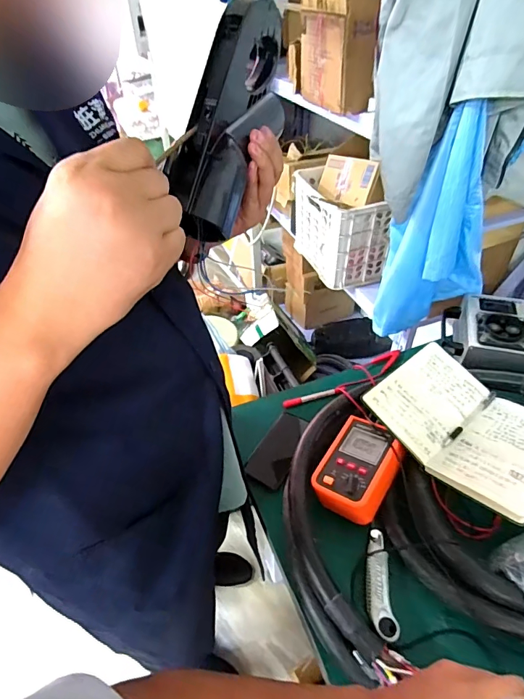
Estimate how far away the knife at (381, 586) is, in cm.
60.0
